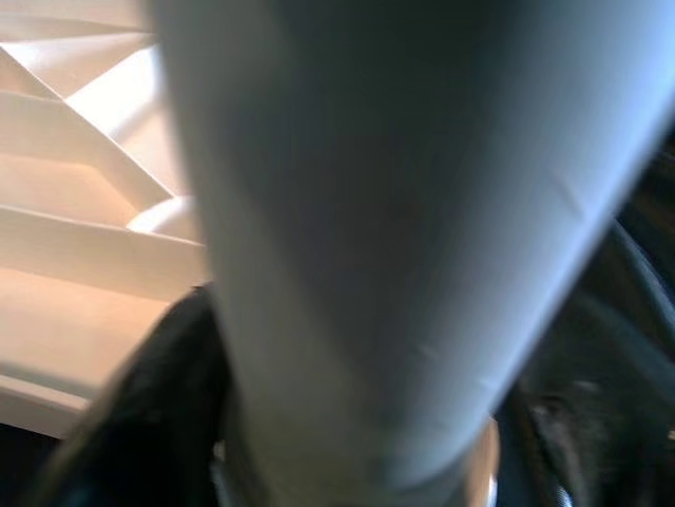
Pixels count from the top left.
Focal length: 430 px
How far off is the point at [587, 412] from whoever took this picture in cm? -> 6.1
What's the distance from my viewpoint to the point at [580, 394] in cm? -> 6.1
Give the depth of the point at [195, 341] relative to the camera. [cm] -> 6.7
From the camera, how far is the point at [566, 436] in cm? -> 6.1
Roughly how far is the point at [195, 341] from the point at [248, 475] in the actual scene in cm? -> 2.2
